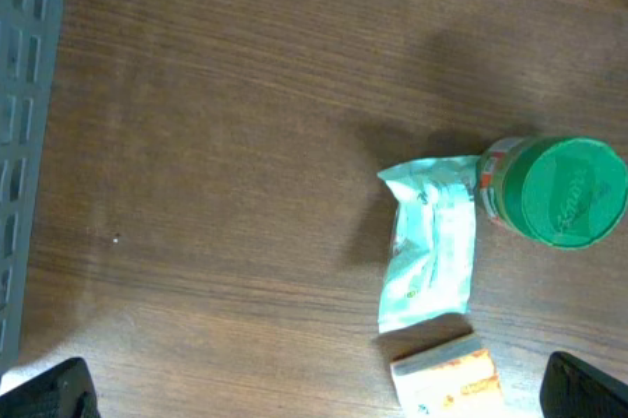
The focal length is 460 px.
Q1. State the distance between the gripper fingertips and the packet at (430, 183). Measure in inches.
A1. 8.7 inches

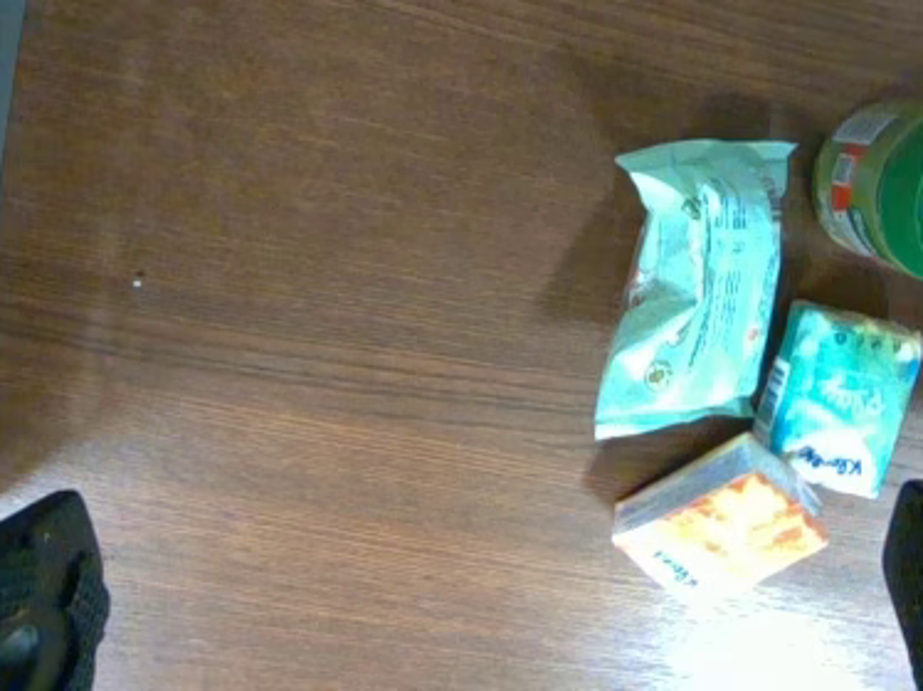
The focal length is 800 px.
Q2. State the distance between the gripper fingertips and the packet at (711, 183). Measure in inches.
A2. 8.9 inches

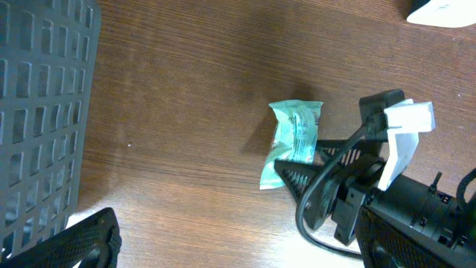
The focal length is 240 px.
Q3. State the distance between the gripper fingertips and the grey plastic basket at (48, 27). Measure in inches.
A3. 9.6 inches

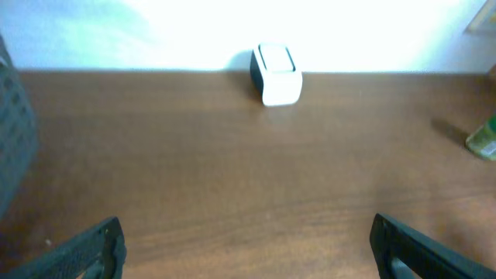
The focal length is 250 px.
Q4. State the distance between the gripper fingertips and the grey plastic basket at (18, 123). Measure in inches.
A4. 15.3 inches

